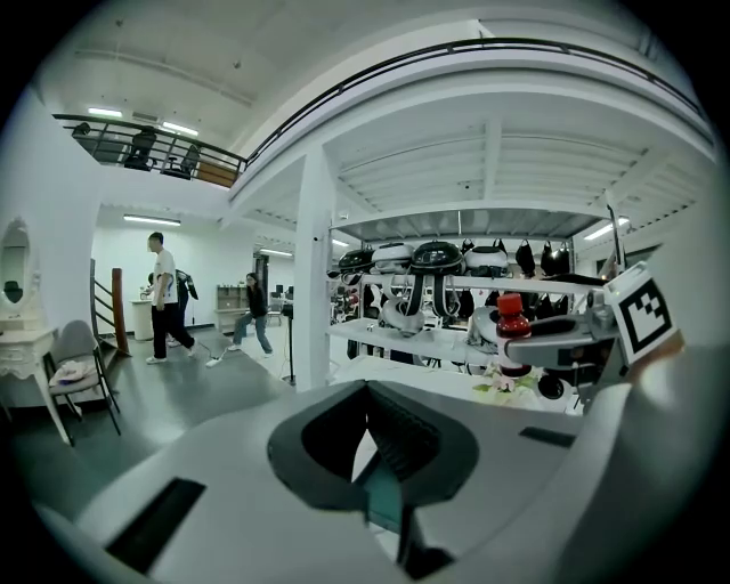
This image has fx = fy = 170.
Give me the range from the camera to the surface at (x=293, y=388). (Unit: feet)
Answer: 5.4
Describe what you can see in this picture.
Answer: A wide fisheye view shows a bright white indoor space with an upper level and a curved railing. People are in the open area on the left, and metal shelves holding rounded black and white items stand on the right. Parts of a gripper fill the foreground, and a bottle with a red cap is held near the right side.
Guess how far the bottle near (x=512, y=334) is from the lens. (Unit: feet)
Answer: 0.6
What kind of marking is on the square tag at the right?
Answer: It has a blocky black and white pattern, like a printed fiducial marker.
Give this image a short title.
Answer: Gripper view of a white workspace
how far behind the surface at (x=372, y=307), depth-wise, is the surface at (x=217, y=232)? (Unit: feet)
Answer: 4.6
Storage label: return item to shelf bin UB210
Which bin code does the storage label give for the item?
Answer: The label says the item goes in bin UB210.
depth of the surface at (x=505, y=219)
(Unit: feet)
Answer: 2.9
